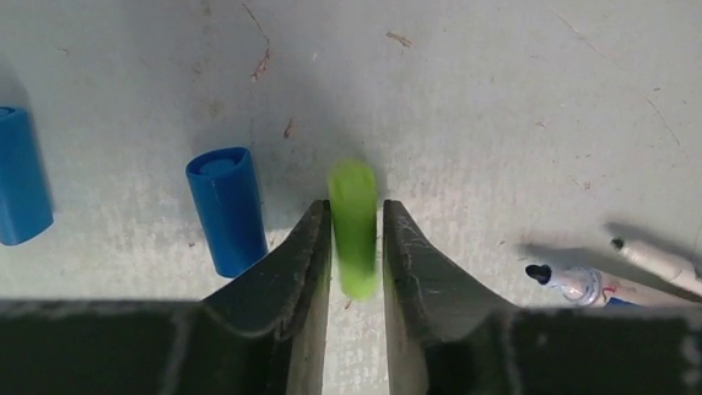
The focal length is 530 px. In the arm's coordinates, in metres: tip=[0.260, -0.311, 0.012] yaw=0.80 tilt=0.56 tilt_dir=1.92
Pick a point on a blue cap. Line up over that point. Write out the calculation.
Blue cap: pixel (4, 149)
Spot straight below the gripper: (355, 212)
Gap right in the image ~ -0.081 m
Gap up in the image ~ 0.029 m
Image right, in the arm's axes = (cos(yaw), sin(yaw)) = (cos(0.80), sin(0.80)) = (0.697, 0.717)
Image up, in the arm's axes = (-sin(yaw), cos(yaw)) = (-0.717, 0.697)
Move = gap right * image right + gap up * image up = -0.081 * (0.697, 0.717) + 0.029 * (-0.717, 0.697) = (-0.077, -0.038) m
Target = tip + move = (0.260, -0.311) + (-0.077, -0.038) = (0.183, -0.349) m
Length of the move = sqrt((-0.077)**2 + (-0.038)**2) = 0.086 m
Lined up before moving (within 0.02 m)? 0.086 >= 0.02, so no
